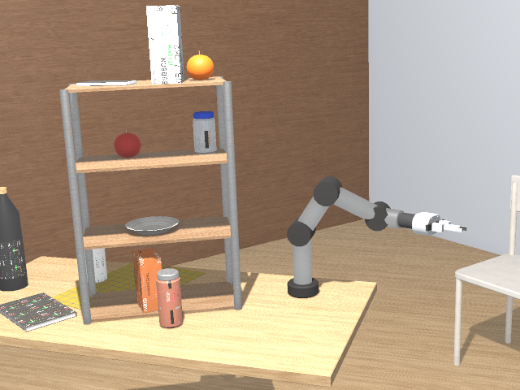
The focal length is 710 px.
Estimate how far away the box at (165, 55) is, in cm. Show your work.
Real size ≈ 18.9 cm
Edge pixels: (162, 6), (167, 83)
Size in the image = √((167 − 162)² + (83 − 6)²) = 77 px
Distance = focal length × real size ÷ size in the image = 710 × 18.9 ÷ 77 = 174.3 cm
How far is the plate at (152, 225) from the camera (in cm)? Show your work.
Real size ≈ 13.6 cm
Edge pixels: (125, 225), (175, 225)
Size in the image = 175 − 125 = 50 px
Distance = focal length × real size ÷ size in the image = 710 × 13.6 ÷ 50 = 193.1 cm
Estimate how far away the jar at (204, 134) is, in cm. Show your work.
Real size ≈ 11.5 cm
Edge pixels: (203, 111), (205, 153)
Size in the image = √((205 − 203)² + (153 − 111)²) = 42 px
Distance = focal length × real size ÷ size in the image = 710 × 11.5 ÷ 42 = 194.4 cm
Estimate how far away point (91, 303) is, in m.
2.003
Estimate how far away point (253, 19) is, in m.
4.932
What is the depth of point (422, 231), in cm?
190.5
